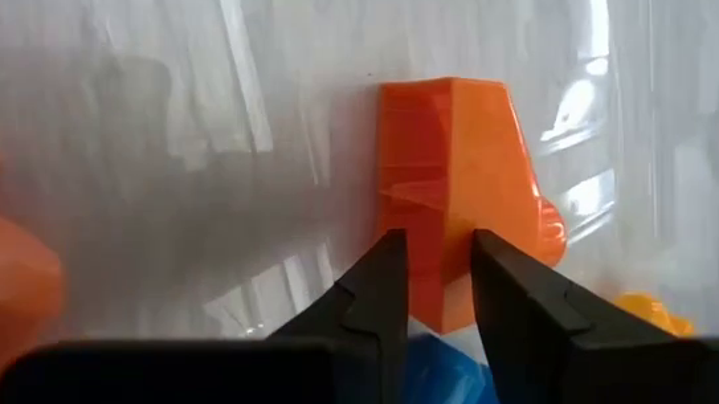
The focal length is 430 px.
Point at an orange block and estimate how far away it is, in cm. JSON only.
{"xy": [457, 166], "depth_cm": 10.6}
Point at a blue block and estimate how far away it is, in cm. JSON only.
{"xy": [437, 364], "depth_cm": 12.1}
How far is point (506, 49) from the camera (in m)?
0.15
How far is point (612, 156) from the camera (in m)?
0.20
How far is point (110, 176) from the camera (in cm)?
8.6
